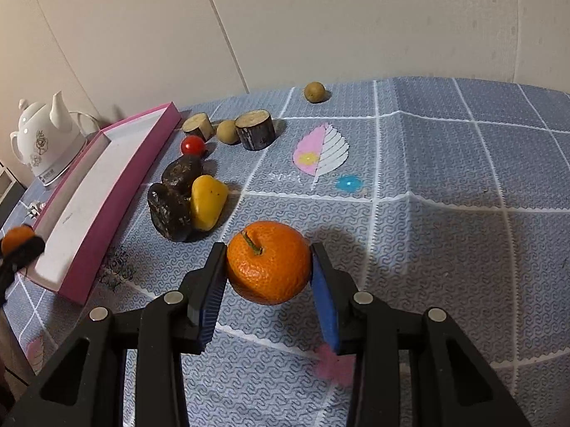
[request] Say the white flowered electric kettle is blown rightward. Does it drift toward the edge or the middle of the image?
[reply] The middle.
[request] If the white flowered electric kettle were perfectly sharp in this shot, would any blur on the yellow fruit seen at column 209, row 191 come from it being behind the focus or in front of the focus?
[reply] In front of the focus.
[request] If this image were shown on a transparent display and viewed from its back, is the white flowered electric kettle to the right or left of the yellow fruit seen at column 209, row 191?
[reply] Right.
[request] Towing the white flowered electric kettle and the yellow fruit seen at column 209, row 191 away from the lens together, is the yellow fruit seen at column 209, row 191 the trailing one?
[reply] Yes.
